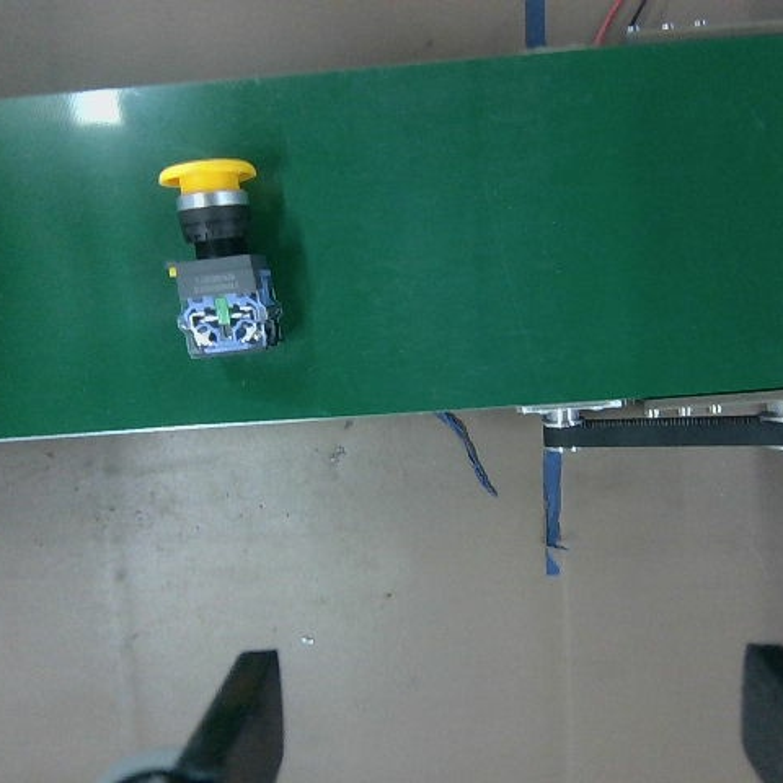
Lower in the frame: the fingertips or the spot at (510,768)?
The spot at (510,768) is lower in the frame.
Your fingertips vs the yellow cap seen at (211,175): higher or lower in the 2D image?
The fingertips are lower in the 2D image.
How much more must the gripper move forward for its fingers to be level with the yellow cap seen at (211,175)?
Along the tool axis, the yellow cap seen at (211,175) sits beyond the tool tip by 0.168 meters.
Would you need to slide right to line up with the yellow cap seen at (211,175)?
no
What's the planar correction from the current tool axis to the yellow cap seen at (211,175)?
The in-plane displacement from the gripper axis to the yellow cap seen at (211,175) amounts to 0.112 meters left and 0.129 meters up.
